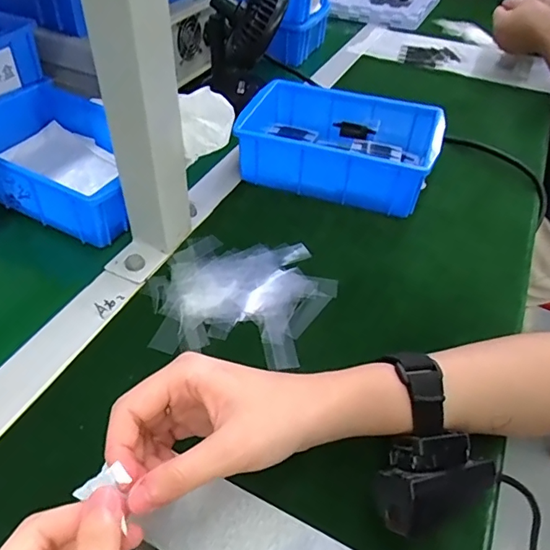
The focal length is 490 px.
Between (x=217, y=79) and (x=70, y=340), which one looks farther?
(x=217, y=79)

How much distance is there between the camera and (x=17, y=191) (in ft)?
1.515

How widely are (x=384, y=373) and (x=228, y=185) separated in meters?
0.304

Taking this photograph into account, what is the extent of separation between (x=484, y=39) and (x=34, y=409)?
134.0cm

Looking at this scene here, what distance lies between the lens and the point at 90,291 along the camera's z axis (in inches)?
16.52

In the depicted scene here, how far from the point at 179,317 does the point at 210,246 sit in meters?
0.087

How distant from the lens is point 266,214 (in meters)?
0.504

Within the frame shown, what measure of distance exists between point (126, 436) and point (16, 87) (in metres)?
0.473

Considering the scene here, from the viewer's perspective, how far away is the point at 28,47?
0.538 m

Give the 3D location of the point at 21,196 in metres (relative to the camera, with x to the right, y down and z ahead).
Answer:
(-0.241, -0.075, 0.462)

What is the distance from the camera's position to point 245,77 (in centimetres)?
69.6

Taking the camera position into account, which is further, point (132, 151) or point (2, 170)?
point (2, 170)

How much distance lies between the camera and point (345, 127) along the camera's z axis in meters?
0.597

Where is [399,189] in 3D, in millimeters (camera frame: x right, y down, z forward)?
(123, -84, 479)

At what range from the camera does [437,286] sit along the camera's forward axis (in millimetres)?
442

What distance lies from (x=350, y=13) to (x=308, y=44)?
0.264m

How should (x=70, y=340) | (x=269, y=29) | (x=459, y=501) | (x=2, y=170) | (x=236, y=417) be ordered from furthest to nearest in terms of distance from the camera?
1. (x=269, y=29)
2. (x=2, y=170)
3. (x=70, y=340)
4. (x=459, y=501)
5. (x=236, y=417)

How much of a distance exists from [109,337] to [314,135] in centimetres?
35.0

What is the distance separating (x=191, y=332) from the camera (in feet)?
1.266

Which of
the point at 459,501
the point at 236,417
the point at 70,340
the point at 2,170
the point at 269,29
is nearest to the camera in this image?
the point at 236,417

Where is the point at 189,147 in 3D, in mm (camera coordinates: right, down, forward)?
(-71, -107, 409)

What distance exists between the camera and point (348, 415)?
10.36 inches

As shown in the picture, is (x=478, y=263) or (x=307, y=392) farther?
(x=478, y=263)
